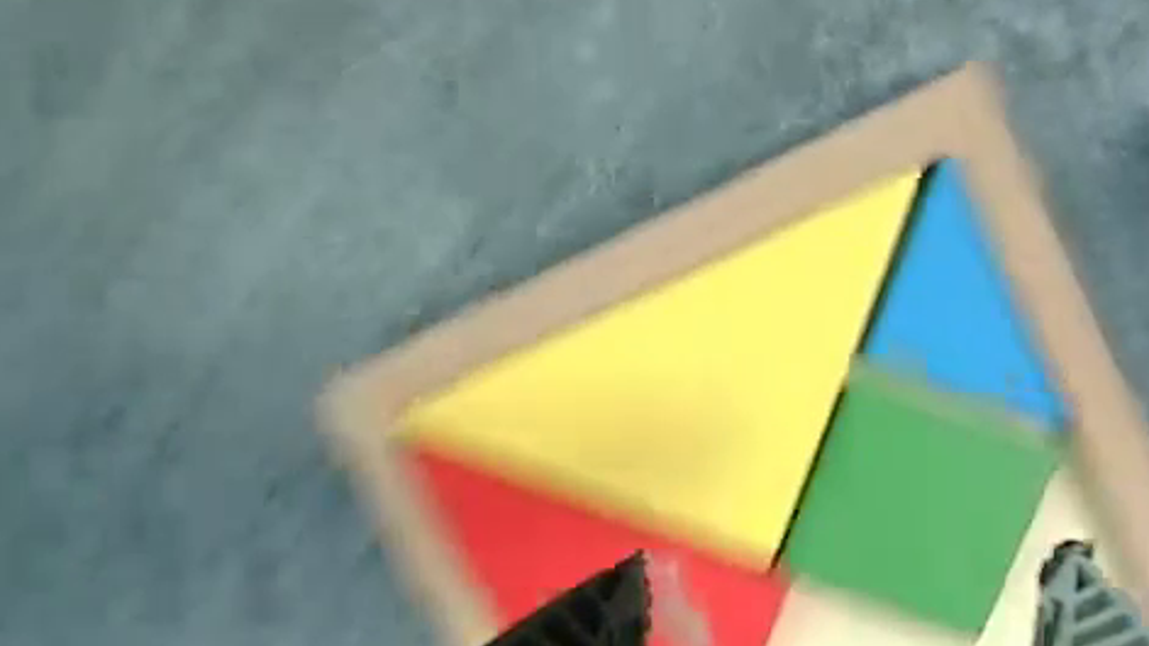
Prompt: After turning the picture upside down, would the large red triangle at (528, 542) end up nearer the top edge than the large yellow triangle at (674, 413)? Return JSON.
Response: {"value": "yes"}

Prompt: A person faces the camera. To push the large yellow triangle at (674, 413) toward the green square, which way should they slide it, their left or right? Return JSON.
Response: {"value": "left"}

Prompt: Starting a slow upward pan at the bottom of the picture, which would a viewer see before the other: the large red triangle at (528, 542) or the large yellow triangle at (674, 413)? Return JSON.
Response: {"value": "the large red triangle"}

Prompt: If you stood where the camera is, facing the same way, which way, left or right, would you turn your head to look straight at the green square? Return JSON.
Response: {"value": "right"}

